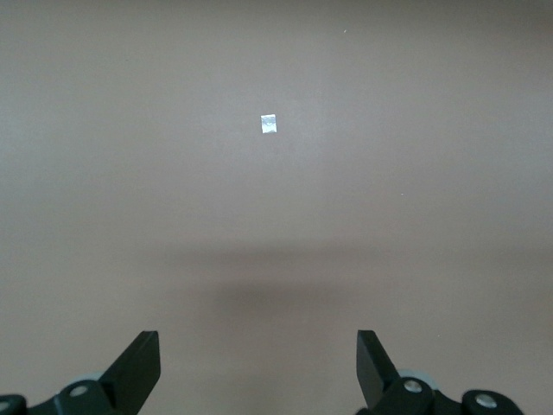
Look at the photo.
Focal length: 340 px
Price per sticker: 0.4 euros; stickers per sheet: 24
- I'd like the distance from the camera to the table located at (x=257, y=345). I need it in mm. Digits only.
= 602
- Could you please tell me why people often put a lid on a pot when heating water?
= A lid keeps heat and steam in, so the water boils sooner.
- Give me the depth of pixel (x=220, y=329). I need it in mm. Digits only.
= 599
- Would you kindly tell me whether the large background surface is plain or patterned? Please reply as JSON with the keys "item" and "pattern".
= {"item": "background surface", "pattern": "plain"}
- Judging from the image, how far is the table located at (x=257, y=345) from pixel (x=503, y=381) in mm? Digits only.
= 457
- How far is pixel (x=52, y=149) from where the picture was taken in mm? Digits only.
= 565
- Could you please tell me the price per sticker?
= 0.4 euros
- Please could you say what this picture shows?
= It shows a nearly bare greyish-beige surface with one small, pale square on it, seen between two black gripper fingers.
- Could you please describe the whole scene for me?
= The photo looks onto a plain, greyish-beige surface that is almost empty, with a small pale, shiny square on it above the middle of the view. Two black gripper fingers with visible screws reach in from the bottom left and bottom right. Soft, blurry shadows or reflections fall across the lower part of the surface.
